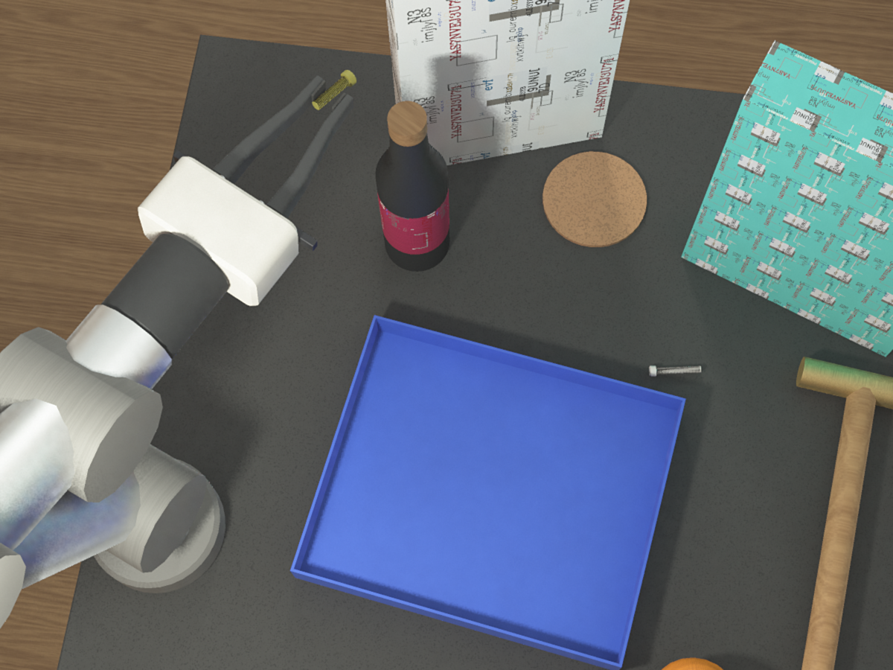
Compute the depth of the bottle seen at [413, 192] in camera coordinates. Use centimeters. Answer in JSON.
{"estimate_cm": 107.1}
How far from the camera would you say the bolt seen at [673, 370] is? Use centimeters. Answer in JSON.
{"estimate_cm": 117.1}
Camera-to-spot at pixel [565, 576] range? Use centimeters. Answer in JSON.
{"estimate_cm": 111.5}
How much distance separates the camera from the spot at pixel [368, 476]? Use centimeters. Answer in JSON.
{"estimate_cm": 114.6}
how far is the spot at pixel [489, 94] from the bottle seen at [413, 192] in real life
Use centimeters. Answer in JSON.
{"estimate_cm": 13.1}
